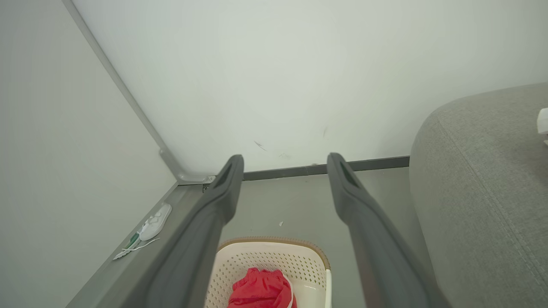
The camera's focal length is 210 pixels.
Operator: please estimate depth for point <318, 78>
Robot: About 633mm from the camera.
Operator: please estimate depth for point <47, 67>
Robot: About 613mm from the camera.
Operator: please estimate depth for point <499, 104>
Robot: About 307mm from the camera.
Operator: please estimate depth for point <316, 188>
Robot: About 793mm from the camera.
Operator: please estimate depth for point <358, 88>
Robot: About 620mm from the camera.
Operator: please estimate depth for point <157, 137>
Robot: About 937mm from the camera.
